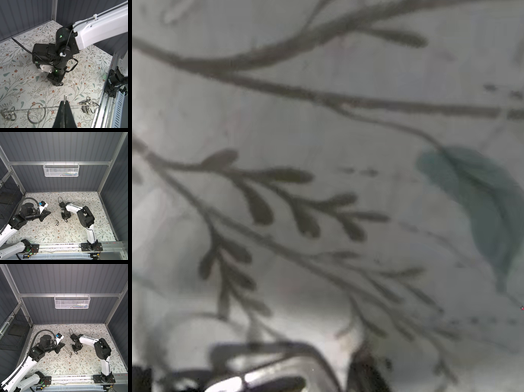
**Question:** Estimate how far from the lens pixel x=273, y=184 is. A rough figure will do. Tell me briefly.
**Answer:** 0.08 m or so.

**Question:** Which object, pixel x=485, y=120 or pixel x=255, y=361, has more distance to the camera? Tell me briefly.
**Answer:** Pixel x=255, y=361 is further.

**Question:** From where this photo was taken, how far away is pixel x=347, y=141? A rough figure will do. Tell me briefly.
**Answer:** Pixel x=347, y=141 sits about 0.07 m away.

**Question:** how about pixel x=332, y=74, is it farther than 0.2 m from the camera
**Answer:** no

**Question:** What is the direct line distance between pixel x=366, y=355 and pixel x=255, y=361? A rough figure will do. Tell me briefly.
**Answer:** Around 0.02 m, point to point.

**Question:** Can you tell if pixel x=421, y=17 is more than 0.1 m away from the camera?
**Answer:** no

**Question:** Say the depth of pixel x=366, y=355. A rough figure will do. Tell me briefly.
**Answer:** 0.10 m from the camera.

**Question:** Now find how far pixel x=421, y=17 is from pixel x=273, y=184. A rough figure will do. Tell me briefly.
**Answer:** 0.03 m

